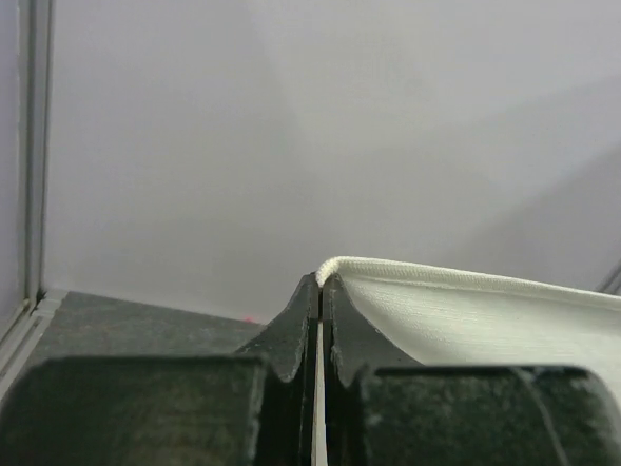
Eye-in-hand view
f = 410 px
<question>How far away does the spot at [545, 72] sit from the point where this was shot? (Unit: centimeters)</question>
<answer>68 cm</answer>
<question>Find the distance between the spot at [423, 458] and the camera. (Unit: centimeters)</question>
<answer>3 cm</answer>
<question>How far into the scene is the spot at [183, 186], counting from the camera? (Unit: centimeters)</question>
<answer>72 cm</answer>
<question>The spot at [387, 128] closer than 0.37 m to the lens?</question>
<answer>no</answer>
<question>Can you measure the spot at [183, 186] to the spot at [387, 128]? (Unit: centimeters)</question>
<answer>37 cm</answer>
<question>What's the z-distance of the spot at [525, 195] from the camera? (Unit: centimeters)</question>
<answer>80 cm</answer>
